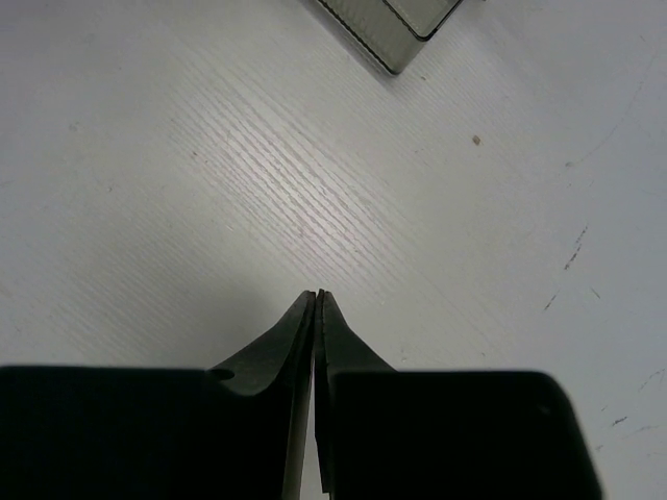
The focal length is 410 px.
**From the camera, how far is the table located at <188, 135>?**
250 millimeters

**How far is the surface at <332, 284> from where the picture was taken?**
265 millimeters

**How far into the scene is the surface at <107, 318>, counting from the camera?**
242 millimeters

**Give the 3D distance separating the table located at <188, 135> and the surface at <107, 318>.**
120 millimeters

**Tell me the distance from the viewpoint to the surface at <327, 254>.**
264 millimeters

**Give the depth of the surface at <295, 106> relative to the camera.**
261 millimeters

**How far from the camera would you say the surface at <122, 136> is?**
243 millimeters

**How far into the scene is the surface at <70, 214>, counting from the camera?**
239 millimeters

